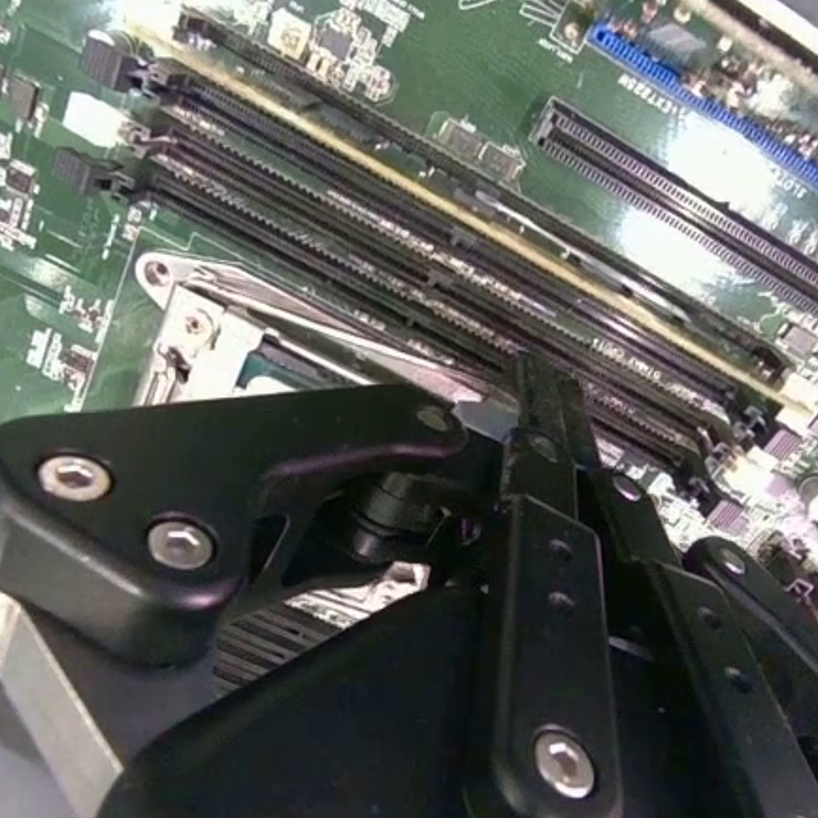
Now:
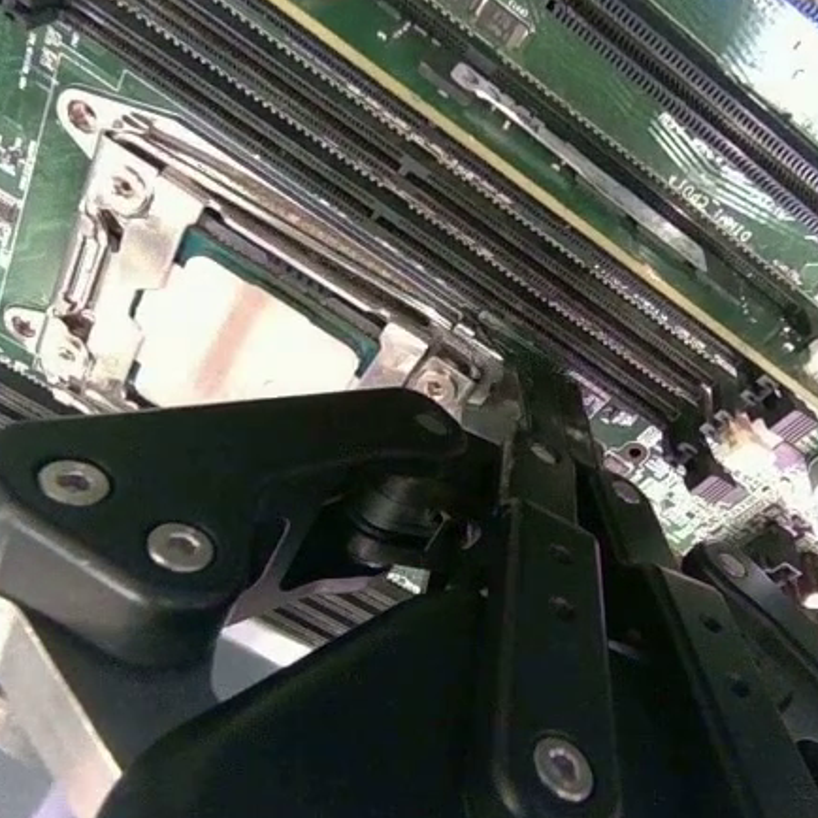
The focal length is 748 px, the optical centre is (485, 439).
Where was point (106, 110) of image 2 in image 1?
[178, 266]
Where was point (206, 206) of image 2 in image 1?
[265, 333]
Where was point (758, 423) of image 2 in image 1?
[751, 451]
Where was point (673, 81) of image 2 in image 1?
[639, 186]
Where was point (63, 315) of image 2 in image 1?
hidden
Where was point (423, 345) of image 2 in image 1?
hidden
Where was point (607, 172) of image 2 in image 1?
[598, 259]
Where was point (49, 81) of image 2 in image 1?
[128, 250]
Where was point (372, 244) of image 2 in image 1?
[406, 348]
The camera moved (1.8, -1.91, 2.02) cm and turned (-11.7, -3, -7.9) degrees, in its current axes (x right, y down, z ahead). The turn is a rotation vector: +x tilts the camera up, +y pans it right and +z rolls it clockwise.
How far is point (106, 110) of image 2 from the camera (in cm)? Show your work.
Match in image 1: (178, 266)
Lens distortion: small
Corrected for the turn = (178, 266) rotated by (11.7, 3, 7.9) degrees = (240, 59)
Parallax in x = 240 - 106 = 134 px
Pixels from centre = 240 - 485 = -245 px
Depth = (focal length · move right - pixels from centre · move ahead) / parallax = (748 · 1.8 - (-245) · 2.02) / 134 = (1346.4 - (-494.9)) / 134 = 1841.3 / 134 = 13.7 cm
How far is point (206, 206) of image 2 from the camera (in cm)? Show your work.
Match in image 1: (265, 333)
Lens distortion: small
Corrected for the turn = (265, 333) rotated by (11.7, 3, 7.9) degrees = (324, 145)
Parallax in x = 324 - 206 = 118 px
Pixels from centre = 324 - 485 = -161 px
Depth = (focal length · move right - pixels from centre · move ahead) / parallax = (748 · 1.8 - (-161) · 2.02) / 118 = (1346.4 - (-325.22)) / 118 = 1671.62 / 118 = 14.2 cm
